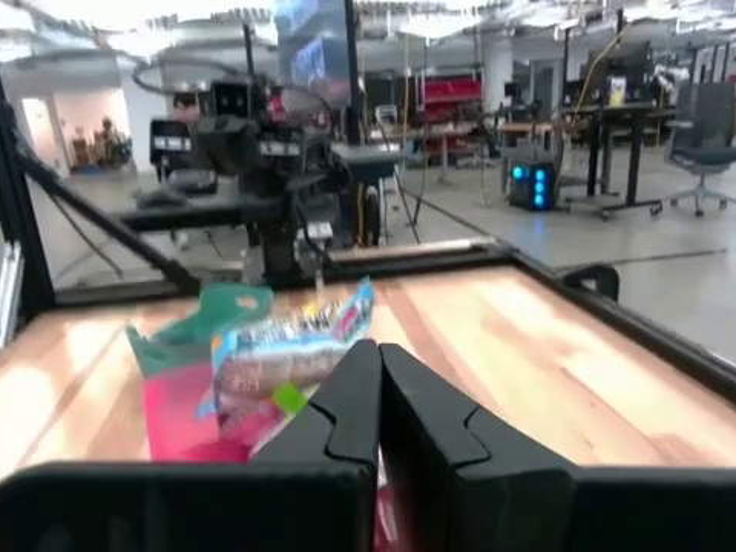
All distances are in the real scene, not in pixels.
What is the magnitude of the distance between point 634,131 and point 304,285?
14.973 ft

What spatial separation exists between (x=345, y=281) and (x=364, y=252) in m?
0.125

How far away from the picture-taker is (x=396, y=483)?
0.085 m

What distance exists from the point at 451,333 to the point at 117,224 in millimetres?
486

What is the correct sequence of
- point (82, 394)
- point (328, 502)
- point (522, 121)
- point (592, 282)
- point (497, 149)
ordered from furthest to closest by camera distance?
point (497, 149) > point (522, 121) > point (592, 282) > point (82, 394) > point (328, 502)

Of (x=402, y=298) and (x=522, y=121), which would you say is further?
(x=522, y=121)

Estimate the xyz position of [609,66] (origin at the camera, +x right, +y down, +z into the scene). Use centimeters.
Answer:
(204.2, -177.9, 438.4)

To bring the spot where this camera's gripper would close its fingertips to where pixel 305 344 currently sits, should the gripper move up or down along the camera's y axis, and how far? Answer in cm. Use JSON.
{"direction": "down", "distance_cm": 2.7}

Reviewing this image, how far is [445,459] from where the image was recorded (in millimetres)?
61

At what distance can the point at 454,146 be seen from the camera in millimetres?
5752

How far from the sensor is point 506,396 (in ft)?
1.505

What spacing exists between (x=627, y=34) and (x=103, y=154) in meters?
5.168

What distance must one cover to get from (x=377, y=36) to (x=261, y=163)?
5075 millimetres

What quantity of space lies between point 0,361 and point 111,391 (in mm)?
192

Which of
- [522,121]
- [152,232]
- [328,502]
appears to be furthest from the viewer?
[522,121]

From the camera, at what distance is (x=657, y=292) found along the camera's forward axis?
2.922 meters

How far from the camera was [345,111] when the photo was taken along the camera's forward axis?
44.44 inches

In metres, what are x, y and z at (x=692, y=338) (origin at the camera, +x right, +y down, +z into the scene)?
(1.481, 0.285, 2.382)

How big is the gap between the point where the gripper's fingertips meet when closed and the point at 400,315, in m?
0.542

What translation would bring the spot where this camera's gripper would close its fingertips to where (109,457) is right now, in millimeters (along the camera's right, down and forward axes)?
(-212, 128, 279)

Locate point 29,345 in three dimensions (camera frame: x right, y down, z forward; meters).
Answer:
(-0.428, 0.088, 0.600)

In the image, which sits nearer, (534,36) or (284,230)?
(284,230)

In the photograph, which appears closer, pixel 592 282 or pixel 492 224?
pixel 592 282

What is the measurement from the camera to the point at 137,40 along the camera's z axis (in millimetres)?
4678

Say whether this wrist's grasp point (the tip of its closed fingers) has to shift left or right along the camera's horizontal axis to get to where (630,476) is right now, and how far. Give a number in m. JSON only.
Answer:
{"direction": "right", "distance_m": 0.016}

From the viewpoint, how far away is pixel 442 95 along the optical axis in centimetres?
525.5

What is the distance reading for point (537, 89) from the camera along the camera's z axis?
5306 millimetres
